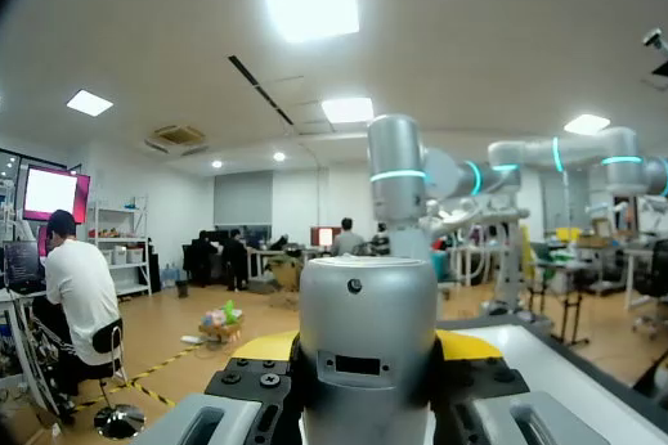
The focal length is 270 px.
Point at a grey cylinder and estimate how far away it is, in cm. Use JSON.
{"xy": [395, 152], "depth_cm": 45.5}
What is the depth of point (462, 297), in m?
3.882
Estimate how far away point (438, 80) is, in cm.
258.6
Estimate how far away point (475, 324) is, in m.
0.764
